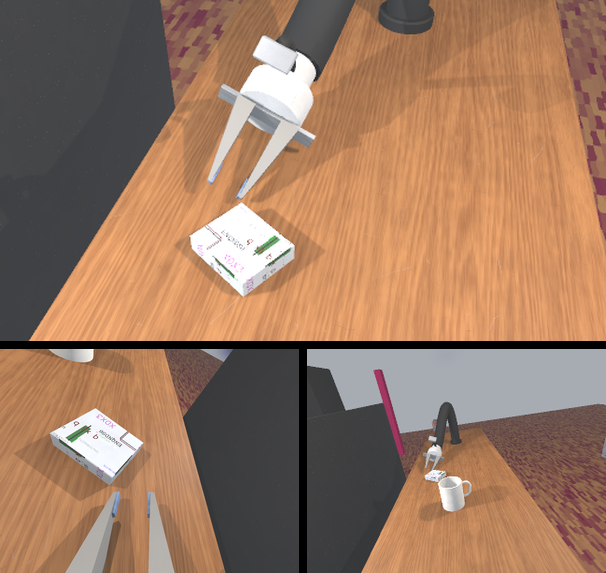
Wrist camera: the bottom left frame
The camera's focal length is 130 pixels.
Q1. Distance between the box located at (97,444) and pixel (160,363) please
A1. 39.0 cm

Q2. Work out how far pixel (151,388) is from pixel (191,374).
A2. 262.7 cm

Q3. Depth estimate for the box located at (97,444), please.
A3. 15.5 cm

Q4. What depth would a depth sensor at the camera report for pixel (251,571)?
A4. 43.5 cm

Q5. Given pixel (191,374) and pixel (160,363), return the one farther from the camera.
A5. Pixel (191,374)

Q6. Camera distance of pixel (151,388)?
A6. 31.4 cm

